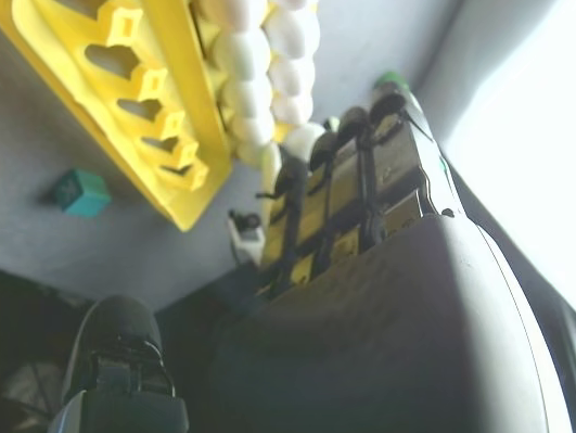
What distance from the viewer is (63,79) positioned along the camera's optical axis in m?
0.189

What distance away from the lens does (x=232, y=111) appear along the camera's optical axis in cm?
29.2

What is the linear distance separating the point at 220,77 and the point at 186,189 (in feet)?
0.402

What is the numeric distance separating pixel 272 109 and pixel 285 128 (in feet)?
0.093

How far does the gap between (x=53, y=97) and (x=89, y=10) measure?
65mm

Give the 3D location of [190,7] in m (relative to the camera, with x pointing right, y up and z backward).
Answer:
(-0.057, 0.123, -0.214)

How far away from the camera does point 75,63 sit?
0.669 ft

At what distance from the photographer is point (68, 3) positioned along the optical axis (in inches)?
7.45

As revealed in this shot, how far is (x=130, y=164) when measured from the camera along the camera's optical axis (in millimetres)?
262

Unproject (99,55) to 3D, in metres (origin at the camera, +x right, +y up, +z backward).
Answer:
(-0.113, 0.096, -0.218)

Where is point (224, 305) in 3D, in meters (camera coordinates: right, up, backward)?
(-0.131, -0.183, -0.728)

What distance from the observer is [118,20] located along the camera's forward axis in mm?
178

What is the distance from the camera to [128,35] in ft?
0.613

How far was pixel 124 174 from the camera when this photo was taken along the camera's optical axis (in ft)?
1.036

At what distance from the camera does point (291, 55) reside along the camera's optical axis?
0.253 meters
